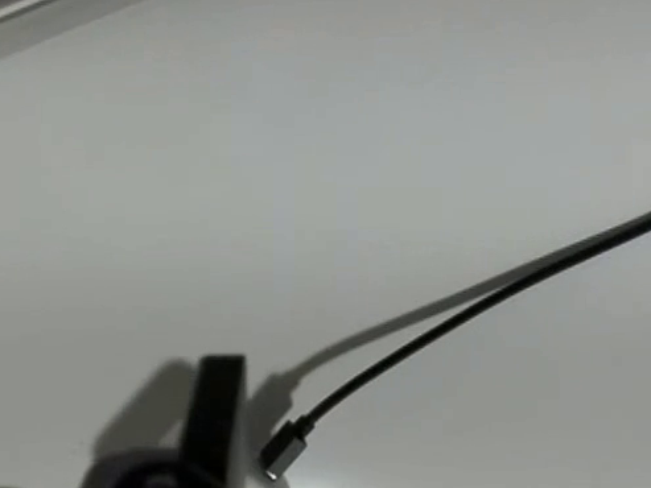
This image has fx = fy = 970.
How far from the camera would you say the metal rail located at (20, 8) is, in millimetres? 280 millimetres.
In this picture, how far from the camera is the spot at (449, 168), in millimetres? 313 millimetres.
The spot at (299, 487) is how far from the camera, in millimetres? 329 millimetres.
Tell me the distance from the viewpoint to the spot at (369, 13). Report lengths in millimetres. 299 millimetres.
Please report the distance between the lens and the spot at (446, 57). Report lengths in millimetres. 306 millimetres.
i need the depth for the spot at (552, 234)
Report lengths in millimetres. 324 millimetres.
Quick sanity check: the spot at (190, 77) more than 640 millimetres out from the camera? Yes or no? No.
